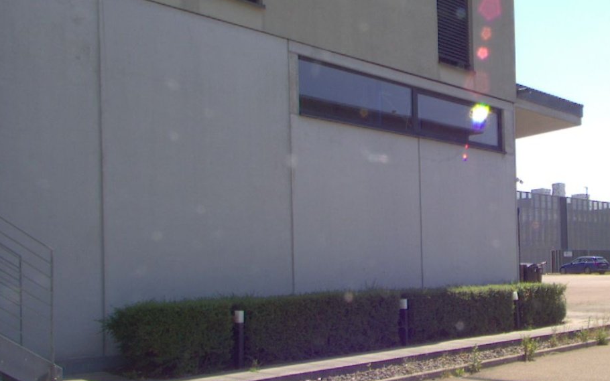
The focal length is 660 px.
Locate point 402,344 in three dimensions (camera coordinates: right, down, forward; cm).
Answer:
(155, 237, 1034)

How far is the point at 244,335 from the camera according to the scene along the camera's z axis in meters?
8.73

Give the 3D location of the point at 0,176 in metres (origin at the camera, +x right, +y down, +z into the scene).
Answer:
(-3.46, -0.11, 8.61)

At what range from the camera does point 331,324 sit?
9.51m

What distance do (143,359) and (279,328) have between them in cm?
174

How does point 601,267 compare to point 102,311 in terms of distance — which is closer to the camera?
point 102,311

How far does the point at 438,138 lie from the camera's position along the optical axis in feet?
42.8

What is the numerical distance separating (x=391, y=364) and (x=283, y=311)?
5.30 feet

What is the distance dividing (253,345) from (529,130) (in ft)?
35.9

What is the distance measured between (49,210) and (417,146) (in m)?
6.50

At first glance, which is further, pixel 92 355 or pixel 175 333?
pixel 92 355

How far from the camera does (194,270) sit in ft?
32.3

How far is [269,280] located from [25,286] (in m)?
3.64

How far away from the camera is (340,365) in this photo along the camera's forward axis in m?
8.46

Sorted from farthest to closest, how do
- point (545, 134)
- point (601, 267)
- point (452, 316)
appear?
point (601, 267)
point (545, 134)
point (452, 316)

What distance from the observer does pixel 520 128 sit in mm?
16670

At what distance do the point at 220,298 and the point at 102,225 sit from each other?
1762mm

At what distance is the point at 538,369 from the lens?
28.9 feet

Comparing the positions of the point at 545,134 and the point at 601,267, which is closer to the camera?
the point at 545,134

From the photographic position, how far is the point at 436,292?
1079 centimetres

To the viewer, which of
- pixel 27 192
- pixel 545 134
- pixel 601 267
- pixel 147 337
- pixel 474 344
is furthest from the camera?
pixel 601 267

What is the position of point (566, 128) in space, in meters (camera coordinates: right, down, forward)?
(6.81, -1.61, 16.54)

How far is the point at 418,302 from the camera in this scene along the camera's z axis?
10.5 metres
